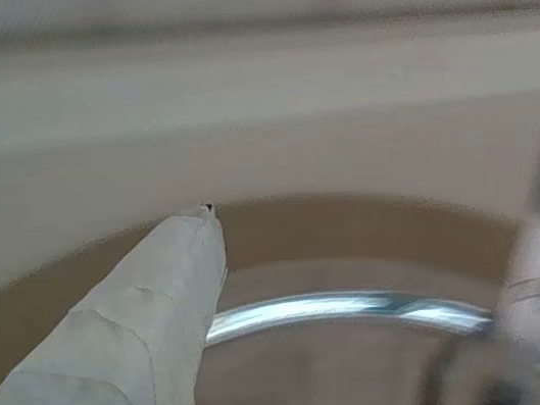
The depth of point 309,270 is 21 cm.
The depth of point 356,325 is 20 cm.
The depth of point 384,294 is 21 cm.
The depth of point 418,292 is 20 cm.
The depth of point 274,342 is 20 cm.
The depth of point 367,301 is 20 cm.
